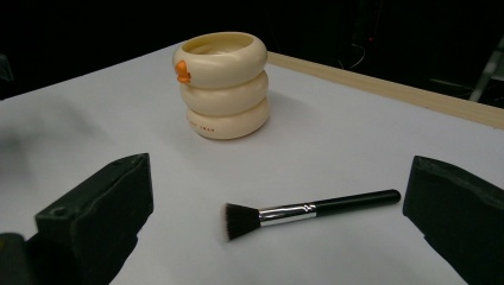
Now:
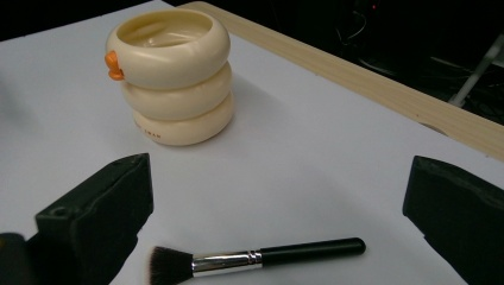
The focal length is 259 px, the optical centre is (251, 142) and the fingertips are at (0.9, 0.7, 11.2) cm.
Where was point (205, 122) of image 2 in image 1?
[249, 117]
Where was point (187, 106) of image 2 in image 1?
[235, 102]
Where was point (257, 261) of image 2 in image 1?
[312, 210]
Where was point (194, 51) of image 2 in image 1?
[240, 57]
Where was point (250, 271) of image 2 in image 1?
[306, 220]
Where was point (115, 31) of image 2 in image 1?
[181, 48]
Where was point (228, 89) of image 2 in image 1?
[265, 93]
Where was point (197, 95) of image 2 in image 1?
[242, 93]
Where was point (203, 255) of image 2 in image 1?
[268, 208]
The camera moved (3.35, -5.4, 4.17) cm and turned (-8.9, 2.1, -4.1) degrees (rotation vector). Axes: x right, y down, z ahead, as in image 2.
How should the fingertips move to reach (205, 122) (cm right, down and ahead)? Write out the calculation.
Match in image 1: (249, 117)
Lens distortion: small
Corrected for the turn = (249, 117) rotated by (8.9, -2.1, 4.1) degrees = (243, 75)
Parallax in y = 75 - 122 = -47 px
Pixels from centre = 75 - 142 = -67 px
Depth = (focal length * move down - pixels from centre * move ahead) / parallax = (259 * (-5.4) - (-67) * 4.17) / (-47) = (-1398.6 - (-279.39)) / (-47) = -1119.21 / (-47) = 23.8 cm
Right of the camera = (x - centre x) * depth / focal length = (205 - 251) * 23.8 / 259 = -4.2 cm
Down from the camera = (y - centre y) * depth / focal length = (122 - 142) * 23.8 / 259 = -1.8 cm
From the fingertips = (right, down, depth) - fingertips = (-4.2, -1.8, 23.8) - (0.9, 0.7, 11.2) = (-5.1, -2.5, 12.6) cm
Would the fingertips close on that exact spot? no
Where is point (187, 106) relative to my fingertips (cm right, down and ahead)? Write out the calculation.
Match in image 1: (235, 102)
Lens distortion: small
Corrected for the turn = (235, 102) rotated by (8.9, -2.1, 4.1) degrees = (229, 58)
Parallax in y = 58 - 106 = -48 px
Pixels from centre = 58 - 142 = -84 px
Depth = (focal length * move down - pixels from centre * move ahead) / parallax = (259 * (-5.4) - (-84) * 4.17) / (-48) = (-1398.6 - (-350.28)) / (-48) = -1048.32 / (-48) = 21.8 cm
Right of the camera = (x - centre x) * depth / focal length = (187 - 251) * 21.8 / 259 = -5.4 cm
Down from the camera = (y - centre y) * depth / focal length = (106 - 142) * 21.8 / 259 = -3.0 cm
From the fingertips = (right, down, depth) - fingertips = (-5.4, -3.0, 21.8) - (0.9, 0.7, 11.2) = (-6.3, -3.7, 10.6) cm
Would the fingertips close on that exact spot? no
